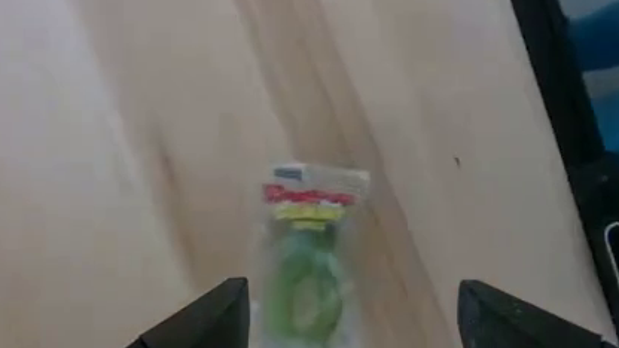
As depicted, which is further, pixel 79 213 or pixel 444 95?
pixel 444 95

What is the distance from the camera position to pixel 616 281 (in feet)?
0.564

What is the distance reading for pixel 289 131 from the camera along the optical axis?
0.491 feet

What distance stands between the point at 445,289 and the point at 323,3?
101 millimetres

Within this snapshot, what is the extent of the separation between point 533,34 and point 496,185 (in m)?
0.057

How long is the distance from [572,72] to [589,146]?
28mm

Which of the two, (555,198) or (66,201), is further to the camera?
(555,198)

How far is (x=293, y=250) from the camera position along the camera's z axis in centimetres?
14.6

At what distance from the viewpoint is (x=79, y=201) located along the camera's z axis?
13.2 centimetres

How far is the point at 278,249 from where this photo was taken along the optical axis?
14.5cm

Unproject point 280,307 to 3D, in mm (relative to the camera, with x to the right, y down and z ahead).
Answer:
(-9, 41, 144)

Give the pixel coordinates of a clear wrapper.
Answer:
(308, 278)

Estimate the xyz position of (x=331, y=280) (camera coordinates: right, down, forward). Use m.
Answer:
(0.007, 0.033, 0.148)

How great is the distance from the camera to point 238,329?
0.092m

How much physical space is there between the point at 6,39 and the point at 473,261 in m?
0.156

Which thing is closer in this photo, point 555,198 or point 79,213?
point 79,213

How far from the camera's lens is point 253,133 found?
0.482 ft

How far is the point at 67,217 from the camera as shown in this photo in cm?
13.1
